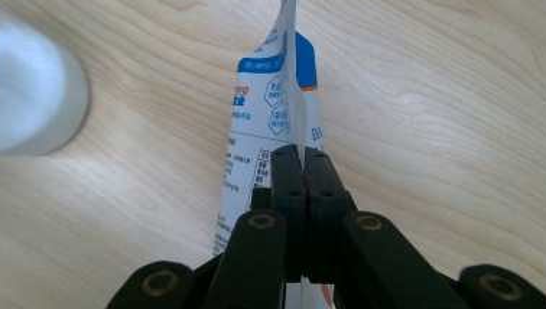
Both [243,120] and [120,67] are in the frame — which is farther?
[120,67]

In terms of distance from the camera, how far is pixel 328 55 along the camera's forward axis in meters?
0.212

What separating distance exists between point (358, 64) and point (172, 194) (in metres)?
0.152

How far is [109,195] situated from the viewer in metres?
0.205

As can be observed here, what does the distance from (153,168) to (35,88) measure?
7.7 centimetres

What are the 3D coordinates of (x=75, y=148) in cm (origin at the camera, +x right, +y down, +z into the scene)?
(-13.0, -0.4, 20.5)

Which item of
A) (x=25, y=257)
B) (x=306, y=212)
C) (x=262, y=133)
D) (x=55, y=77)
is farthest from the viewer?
(x=25, y=257)

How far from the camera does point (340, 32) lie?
0.212m

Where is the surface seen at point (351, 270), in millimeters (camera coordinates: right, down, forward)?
(18, 26, 70)

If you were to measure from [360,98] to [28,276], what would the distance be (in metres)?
0.250

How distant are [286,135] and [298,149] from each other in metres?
0.023

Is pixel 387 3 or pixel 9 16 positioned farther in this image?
pixel 387 3

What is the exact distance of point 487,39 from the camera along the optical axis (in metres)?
0.215

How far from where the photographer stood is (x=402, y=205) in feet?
0.698

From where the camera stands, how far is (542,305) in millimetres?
52

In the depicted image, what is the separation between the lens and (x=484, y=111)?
21.5 cm

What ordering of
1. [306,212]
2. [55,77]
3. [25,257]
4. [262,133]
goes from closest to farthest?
[306,212] → [262,133] → [55,77] → [25,257]

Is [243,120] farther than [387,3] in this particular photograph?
No

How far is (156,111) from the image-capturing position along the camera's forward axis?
208 millimetres

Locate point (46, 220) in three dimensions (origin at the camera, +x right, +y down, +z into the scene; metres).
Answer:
(-0.149, 0.043, 0.204)

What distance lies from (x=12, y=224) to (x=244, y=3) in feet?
0.695

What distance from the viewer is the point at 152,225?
0.677 ft

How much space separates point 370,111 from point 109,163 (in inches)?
6.99
